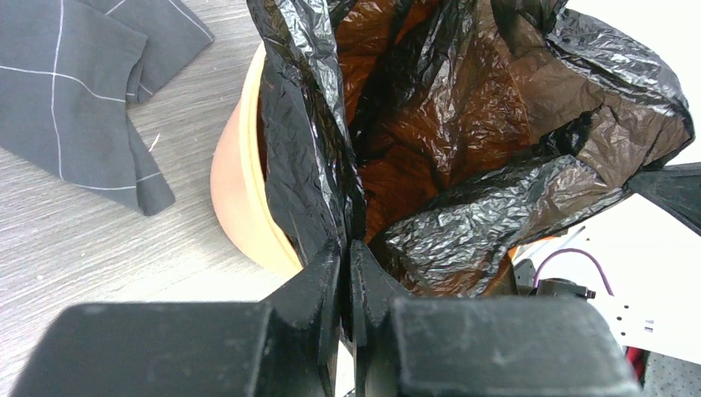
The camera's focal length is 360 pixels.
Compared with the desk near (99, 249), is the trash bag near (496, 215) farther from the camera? Nope.
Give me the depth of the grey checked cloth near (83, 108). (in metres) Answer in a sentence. Seen from the camera, the grey checked cloth near (83, 108) lies at a depth of 0.327 m.
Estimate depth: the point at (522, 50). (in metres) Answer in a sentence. The estimated depth of the point at (522, 50) from the camera is 0.255 m.
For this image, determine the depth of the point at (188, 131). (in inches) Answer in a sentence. In camera coordinates, the point at (188, 131) has a depth of 15.6 in.
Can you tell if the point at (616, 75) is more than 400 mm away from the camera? Nope.
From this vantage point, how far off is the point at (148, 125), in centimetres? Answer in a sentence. The distance between the lens and the point at (148, 125) is 37.7 cm.
